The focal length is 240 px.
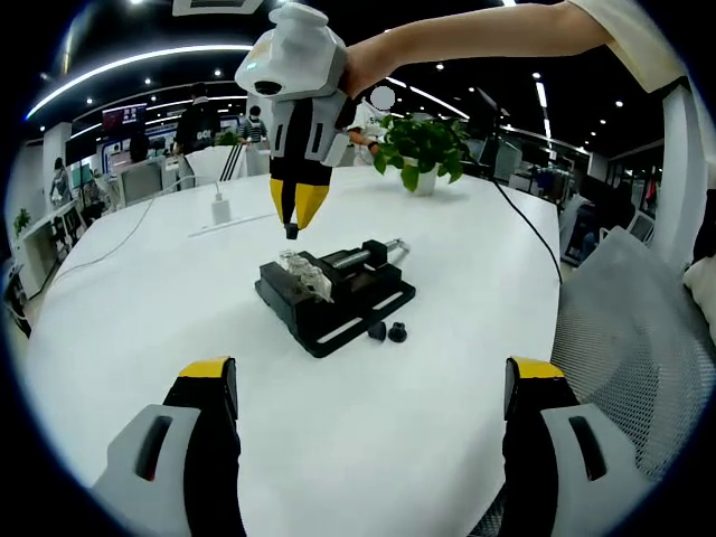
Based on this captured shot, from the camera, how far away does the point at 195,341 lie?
6.91 inches

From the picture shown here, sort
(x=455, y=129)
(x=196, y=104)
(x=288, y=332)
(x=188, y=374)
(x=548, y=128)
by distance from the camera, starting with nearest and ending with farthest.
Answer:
(x=188, y=374)
(x=288, y=332)
(x=455, y=129)
(x=196, y=104)
(x=548, y=128)

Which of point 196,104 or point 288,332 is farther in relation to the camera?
point 196,104

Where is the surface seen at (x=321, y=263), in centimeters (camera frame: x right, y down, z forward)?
(-4.8, 0.4, 24.4)

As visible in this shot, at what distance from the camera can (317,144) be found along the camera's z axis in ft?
0.59

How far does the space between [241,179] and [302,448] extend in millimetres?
1075

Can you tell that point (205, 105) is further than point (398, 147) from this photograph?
Yes

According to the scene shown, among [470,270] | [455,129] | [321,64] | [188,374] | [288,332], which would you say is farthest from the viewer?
[455,129]

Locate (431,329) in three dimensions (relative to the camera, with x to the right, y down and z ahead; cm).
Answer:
(6.6, 7.2, 23.0)

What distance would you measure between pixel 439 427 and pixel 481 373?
7.1cm

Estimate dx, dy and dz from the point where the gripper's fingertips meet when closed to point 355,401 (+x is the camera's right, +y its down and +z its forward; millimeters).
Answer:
(-13, 48, 40)

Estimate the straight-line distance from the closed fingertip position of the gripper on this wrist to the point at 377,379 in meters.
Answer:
0.07

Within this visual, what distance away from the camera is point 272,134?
195mm

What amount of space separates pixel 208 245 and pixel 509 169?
16.791 feet

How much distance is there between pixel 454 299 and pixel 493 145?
74.92 inches

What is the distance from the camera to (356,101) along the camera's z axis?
181 millimetres

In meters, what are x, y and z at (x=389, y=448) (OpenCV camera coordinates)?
(0.015, 0.127, 0.121)

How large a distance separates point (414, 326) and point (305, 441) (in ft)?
0.51

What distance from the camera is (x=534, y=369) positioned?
78 millimetres

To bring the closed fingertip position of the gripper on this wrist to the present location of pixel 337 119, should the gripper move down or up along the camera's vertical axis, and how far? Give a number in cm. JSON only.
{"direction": "up", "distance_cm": 17.3}

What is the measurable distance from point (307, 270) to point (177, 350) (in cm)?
15.9

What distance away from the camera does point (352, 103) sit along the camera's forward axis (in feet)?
0.56

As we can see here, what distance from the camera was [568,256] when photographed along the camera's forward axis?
2071 mm

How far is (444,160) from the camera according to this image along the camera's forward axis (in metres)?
0.69

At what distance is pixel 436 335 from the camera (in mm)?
224

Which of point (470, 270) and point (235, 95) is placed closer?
point (470, 270)

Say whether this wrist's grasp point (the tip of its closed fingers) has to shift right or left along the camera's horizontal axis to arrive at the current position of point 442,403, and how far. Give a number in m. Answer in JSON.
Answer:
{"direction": "right", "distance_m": 0.055}
